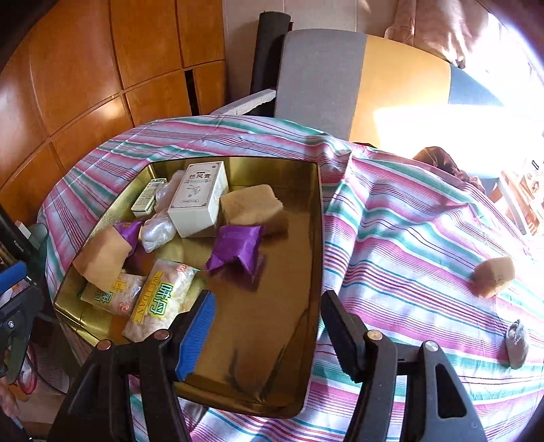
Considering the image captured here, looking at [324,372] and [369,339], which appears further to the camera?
[324,372]

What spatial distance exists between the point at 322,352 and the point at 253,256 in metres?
0.11

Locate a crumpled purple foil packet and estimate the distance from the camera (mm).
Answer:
(238, 252), 199 mm

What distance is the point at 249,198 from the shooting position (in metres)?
0.24

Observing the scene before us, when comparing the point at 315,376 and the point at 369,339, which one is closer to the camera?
the point at 369,339

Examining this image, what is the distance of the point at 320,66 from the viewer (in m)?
0.65

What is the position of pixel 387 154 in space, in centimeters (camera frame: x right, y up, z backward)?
(28.7, 19.8, -41.3)

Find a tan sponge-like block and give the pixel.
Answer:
(495, 277)

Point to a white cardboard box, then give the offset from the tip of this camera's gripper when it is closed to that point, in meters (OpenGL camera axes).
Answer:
(201, 200), offset (-0.075, 0.077, -0.092)

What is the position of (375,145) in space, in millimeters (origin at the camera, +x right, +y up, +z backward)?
(467, 397, -750)

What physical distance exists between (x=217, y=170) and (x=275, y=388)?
10.03 inches

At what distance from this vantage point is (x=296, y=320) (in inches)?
7.35

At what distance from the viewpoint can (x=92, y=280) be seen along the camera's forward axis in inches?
6.18

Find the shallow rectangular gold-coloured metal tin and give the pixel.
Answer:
[315,238]

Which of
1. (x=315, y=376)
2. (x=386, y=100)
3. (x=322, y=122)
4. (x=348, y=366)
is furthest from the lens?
(x=322, y=122)

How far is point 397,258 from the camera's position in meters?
0.22

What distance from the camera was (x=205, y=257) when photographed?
0.24 metres

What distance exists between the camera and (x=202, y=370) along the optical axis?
0.16 m

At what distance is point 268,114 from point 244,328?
1.00m

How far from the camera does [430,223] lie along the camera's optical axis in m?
0.24

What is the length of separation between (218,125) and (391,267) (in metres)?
0.49
